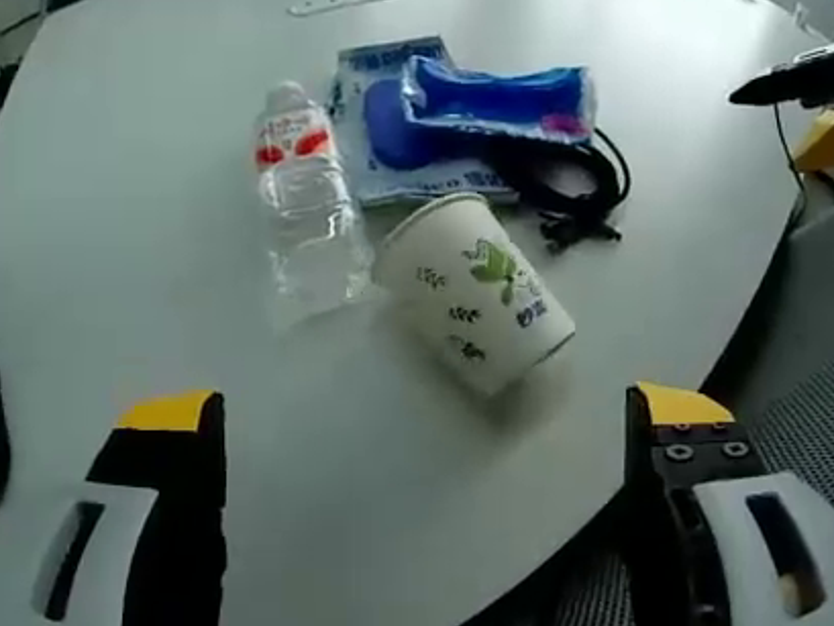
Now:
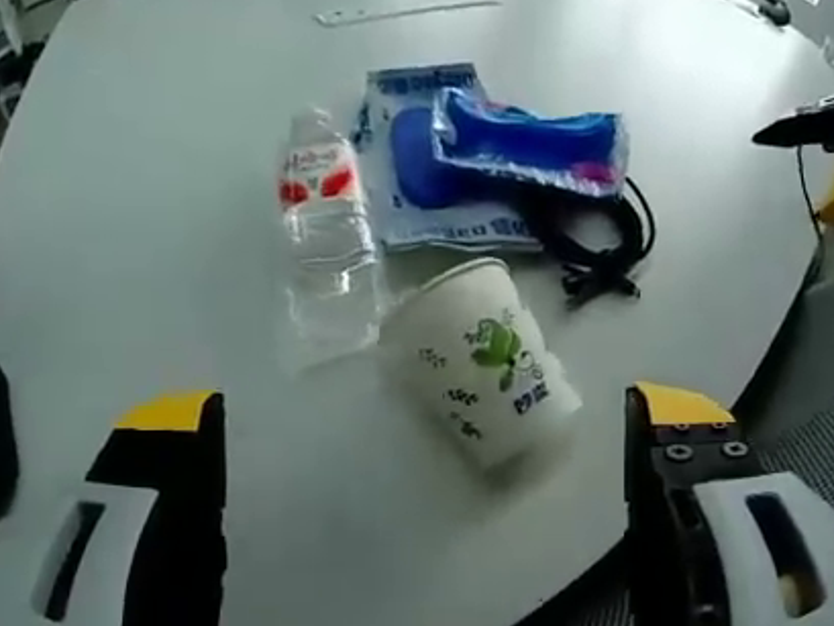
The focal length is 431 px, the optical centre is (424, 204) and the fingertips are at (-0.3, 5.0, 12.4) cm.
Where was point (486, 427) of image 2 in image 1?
[488, 346]
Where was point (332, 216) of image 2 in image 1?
[308, 172]
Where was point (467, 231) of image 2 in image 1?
[442, 185]
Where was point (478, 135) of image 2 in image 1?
[447, 97]
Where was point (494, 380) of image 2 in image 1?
[495, 294]
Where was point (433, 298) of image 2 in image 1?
[421, 228]
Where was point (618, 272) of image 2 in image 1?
[597, 217]
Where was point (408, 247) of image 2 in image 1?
[385, 201]
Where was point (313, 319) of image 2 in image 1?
[296, 274]
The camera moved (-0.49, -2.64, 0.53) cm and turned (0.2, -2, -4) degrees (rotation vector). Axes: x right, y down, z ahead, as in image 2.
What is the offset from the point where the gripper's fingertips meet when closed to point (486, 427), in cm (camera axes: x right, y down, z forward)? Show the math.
Match in image 1: (488, 346)
Lens distortion: too large to triangulate
Depth by eye ~ 15.4 cm
Right of the camera ~ 2.5 cm
Down from the camera ~ 8.9 cm
From the fingertips = (right, down, depth) - fingertips = (2.5, 8.9, 15.4) - (-0.3, 5.0, 12.4) = (2.8, 3.9, 3.0) cm
Would closing now pinch that exact spot? no
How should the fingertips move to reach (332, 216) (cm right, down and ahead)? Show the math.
Match in image 1: (308, 172)
Lens distortion: small
With the camera's turn undone = (308, 172) rotated by (-0.2, 2, 4) degrees = (326, 166)
Disparity in y = 166 - 216 = -50 px
Pixels from centre = 166 - 204 = -38 px
Depth = (focal length * move down - pixels from centre * move ahead) / disparity = (431 * (-2.64) - (-38) * 0.53) / (-50) = (-1137.84 - (-20.14)) / (-50) = -1117.7 / (-50) = 22.4 cm
Right of the camera = (x - centre x) * depth / focal length = (332 - 424) * 22.4 / 431 = -4.8 cm
Down from the camera = (y - centre y) * depth / focal length = (216 - 204) * 22.4 / 431 = 0.6 cm
From the fingertips = (right, down, depth) - fingertips = (-4.8, 0.6, 22.4) - (-0.3, 5.0, 12.4) = (-4.5, -4.4, 10.0) cm
Would closing now pinch that exact spot? no
